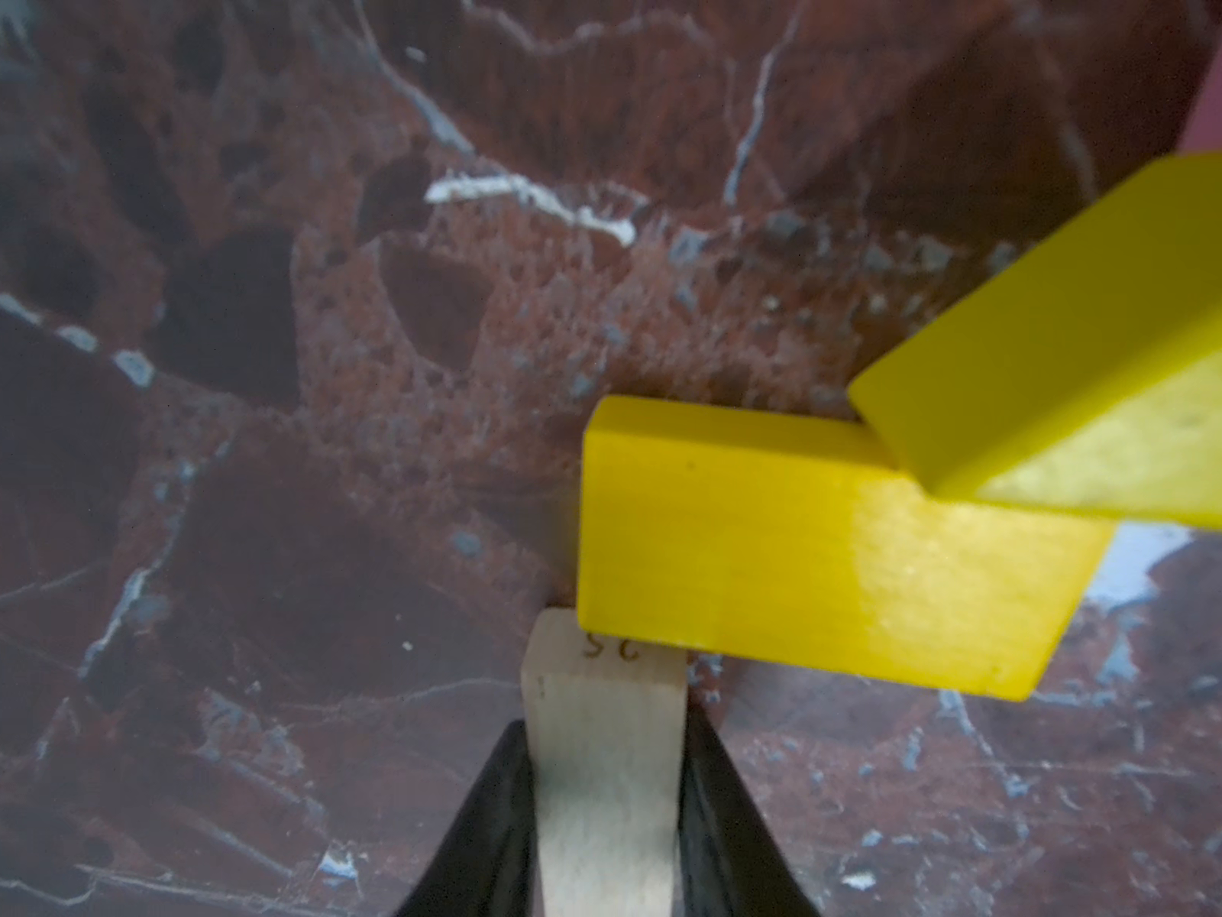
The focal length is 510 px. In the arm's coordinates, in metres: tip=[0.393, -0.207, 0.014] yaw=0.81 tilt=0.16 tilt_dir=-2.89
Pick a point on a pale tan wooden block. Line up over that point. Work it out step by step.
Pale tan wooden block: pixel (605, 794)
Going straight down, the gripper lands at: (612, 747)
Error right in the image ≈ 0.001 m
Error up in the image ≈ 0.002 m
Image right, in the arm's axes = (cos(yaw), sin(yaw)) = (cos(0.81), sin(0.81)) = (0.689, 0.724)
Image up, in the arm's axes = (-sin(yaw), cos(yaw)) = (-0.724, 0.689)
Move = error right × image right + error up × image up = 0.001 × (0.689, 0.724) + 0.002 × (-0.724, 0.689) = (-0.001, 0.002) m
Goal = tip + move = (0.393, -0.207) + (-0.001, 0.002) = (0.392, -0.205) m
Length of the move = √((-0.001)² + 0.002²) = 0.002 m
Lined up before moving (within 0.02 m)? 0.002 < 0.02, so yes
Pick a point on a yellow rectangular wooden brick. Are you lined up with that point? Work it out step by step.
Yellow rectangular wooden brick: pixel (816, 555)
Going straight down, the gripper lands at: (612, 747)
Error right in the image ≈ 0.027 m
Error up in the image ≈ 0.049 m
Image right, in the arm's axes = (cos(yaw), sin(yaw)) = (cos(0.81), sin(0.81)) = (0.689, 0.724)
Image up, in the arm's axes = (-sin(yaw), cos(yaw)) = (-0.724, 0.689)
Move = error right × image right + error up × image up = 0.027 × (0.689, 0.724) + 0.049 × (-0.724, 0.689) = (-0.017, 0.053) m
Goal = tip + move = (0.393, -0.207) + (-0.017, 0.053) = (0.376, -0.154) m
Length of the move = √((-0.017)² + 0.053²) = 0.056 m
Lined up (within 0.02 m)? 0.056 ≥ 0.02, so no
